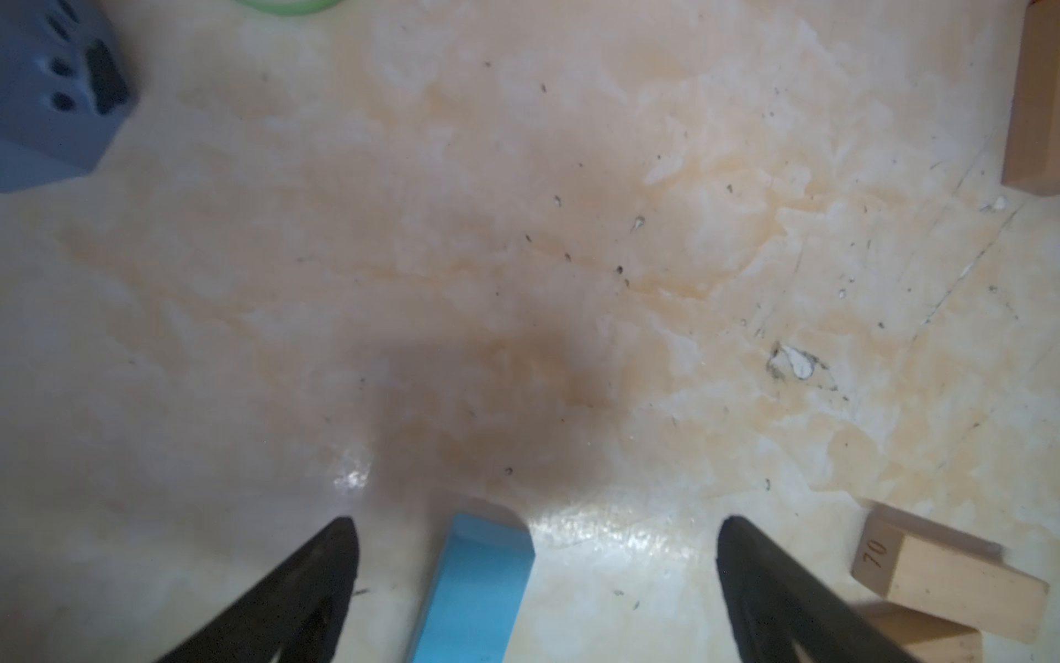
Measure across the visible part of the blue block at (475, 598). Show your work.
Physical size ≈ 2.9 cm
Edges: (432, 585), (517, 612)
Size in the image = sqrt((517 - 432)^2 + (612 - 585)^2) = 89 px
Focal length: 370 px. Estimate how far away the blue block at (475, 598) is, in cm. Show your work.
Distance from the camera = focal length * physical size / size in the image = 370 * 2.9 / 89 = 12.1 cm
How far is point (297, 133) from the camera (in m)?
0.12
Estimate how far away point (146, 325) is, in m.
0.12
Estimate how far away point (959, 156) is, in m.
0.16
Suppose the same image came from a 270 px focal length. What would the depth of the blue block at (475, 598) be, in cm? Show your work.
Distance from the camera = focal length * physical size / size in the image = 270 * 2.9 / 89 = 8.8 cm
